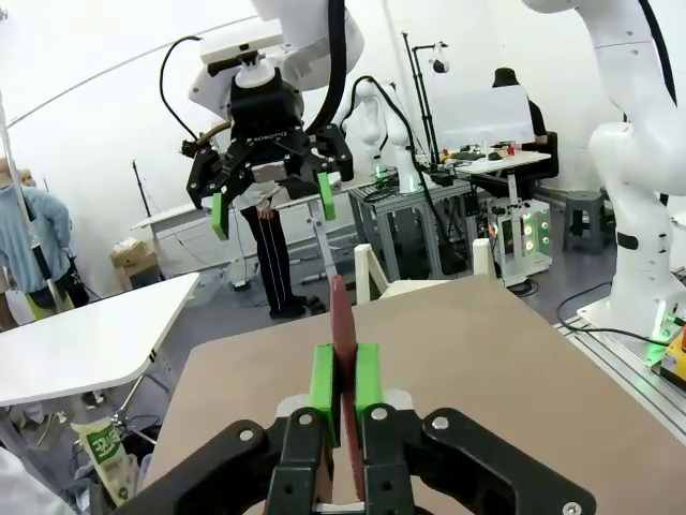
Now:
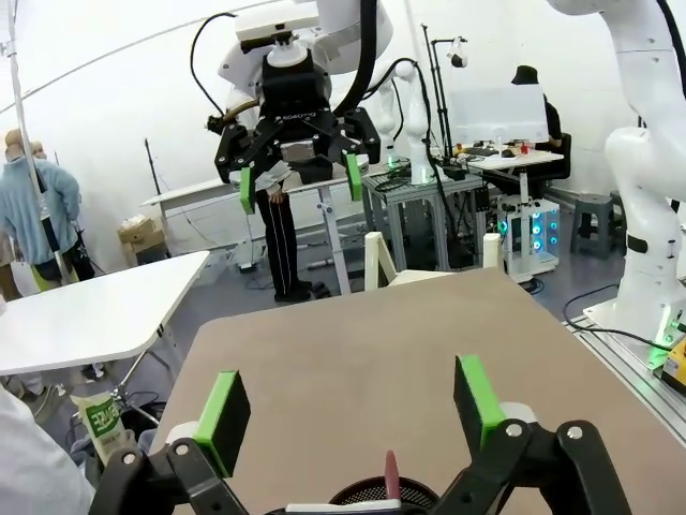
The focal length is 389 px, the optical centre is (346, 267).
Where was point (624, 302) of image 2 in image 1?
[617, 300]
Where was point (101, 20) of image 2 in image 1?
[83, 45]
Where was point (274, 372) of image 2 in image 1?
[266, 394]
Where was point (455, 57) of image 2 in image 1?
[436, 63]
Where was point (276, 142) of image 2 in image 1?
[247, 164]
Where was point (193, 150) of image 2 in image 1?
[181, 170]
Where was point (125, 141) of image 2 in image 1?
[112, 164]
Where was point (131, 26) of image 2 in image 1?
[113, 49]
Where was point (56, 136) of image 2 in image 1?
[44, 162]
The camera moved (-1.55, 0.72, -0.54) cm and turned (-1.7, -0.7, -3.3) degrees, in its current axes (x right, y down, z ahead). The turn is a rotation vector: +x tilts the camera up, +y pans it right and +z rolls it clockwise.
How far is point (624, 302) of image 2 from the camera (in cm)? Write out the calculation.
Match in image 1: (617, 300)
Lens distortion: too large to triangulate
Depth ~ 61.5 cm
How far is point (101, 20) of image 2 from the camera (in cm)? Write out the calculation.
Match in image 1: (83, 45)
Lens distortion: too large to triangulate
Depth ~ 293.6 cm
